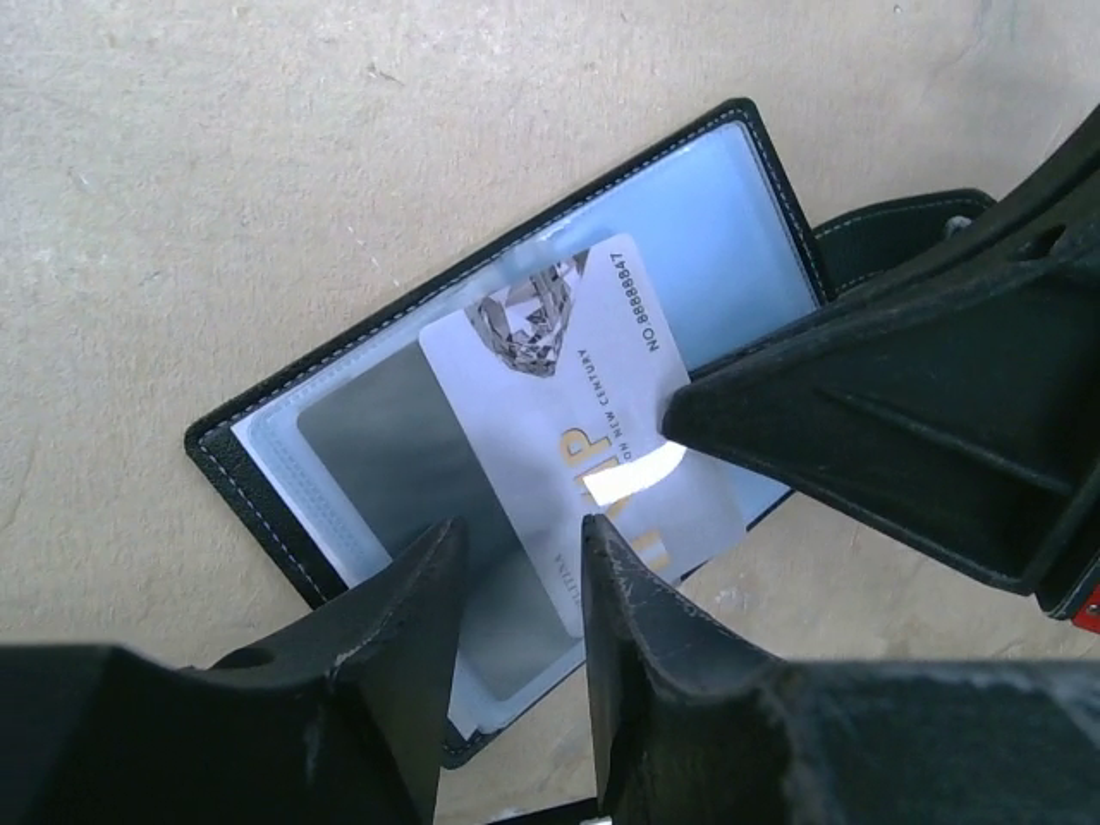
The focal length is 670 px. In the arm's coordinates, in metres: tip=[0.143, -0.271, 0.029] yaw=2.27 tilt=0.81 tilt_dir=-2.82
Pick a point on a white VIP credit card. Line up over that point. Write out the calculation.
White VIP credit card: at (559, 370)
Going straight down, the gripper lands at: (509, 521)
Error right in the image ≈ 0.012 m
Error up in the image ≈ 0.036 m
Image right, in the arm's axes = (cos(yaw), sin(yaw)) = (cos(2.27), sin(2.27)) = (-0.644, 0.765)
Image up, in the arm's axes = (-sin(yaw), cos(yaw)) = (-0.765, -0.644)
Move = error right × image right + error up × image up = 0.012 × (-0.644, 0.765) + 0.036 × (-0.765, -0.644) = (-0.035, -0.014) m
Goal = tip + move = (0.143, -0.271) + (-0.035, -0.014) = (0.108, -0.285) m
Length of the move = √((-0.035)² + (-0.014)²) = 0.038 m
Lined up already (within 0.02 m)? 0.038 ≥ 0.02, so no
